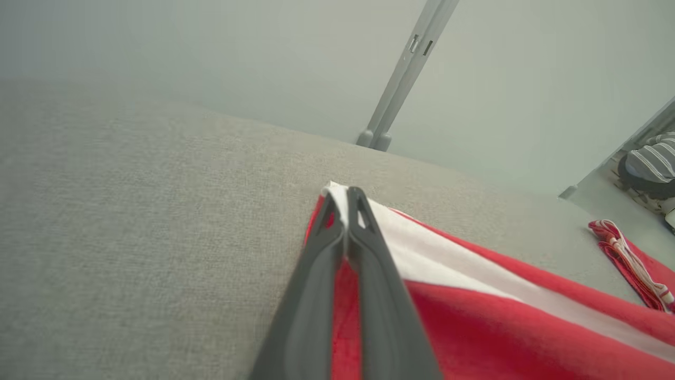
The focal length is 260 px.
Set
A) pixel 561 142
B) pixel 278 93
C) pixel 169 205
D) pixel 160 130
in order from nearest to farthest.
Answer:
pixel 169 205 < pixel 160 130 < pixel 278 93 < pixel 561 142

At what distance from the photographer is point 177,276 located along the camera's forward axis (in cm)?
15.5

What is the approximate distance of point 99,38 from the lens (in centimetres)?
45.6

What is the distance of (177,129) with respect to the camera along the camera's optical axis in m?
0.258

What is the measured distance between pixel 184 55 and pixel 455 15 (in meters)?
0.577

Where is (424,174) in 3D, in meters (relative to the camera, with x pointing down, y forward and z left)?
(-0.010, 0.370, -0.125)

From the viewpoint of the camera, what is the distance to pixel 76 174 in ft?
0.594

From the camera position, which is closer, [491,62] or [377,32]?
[377,32]

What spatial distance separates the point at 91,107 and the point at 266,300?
25.5cm

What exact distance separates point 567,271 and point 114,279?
0.447 m

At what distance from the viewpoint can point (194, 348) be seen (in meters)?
0.133

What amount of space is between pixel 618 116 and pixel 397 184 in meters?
1.035

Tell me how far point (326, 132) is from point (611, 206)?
2.378 meters

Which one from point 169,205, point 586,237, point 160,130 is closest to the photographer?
point 169,205

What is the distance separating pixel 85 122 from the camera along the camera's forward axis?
222 millimetres

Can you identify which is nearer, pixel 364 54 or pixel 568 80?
pixel 364 54

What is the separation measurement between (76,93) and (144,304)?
9.86 inches

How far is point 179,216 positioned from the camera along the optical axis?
0.185 metres

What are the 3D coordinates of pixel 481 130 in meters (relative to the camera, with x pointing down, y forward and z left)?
(-0.155, 0.775, -0.435)

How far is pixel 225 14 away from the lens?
472mm

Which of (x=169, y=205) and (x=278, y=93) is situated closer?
(x=169, y=205)

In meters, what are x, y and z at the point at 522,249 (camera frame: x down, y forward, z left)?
(0.083, 0.305, -0.224)

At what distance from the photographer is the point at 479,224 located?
313mm
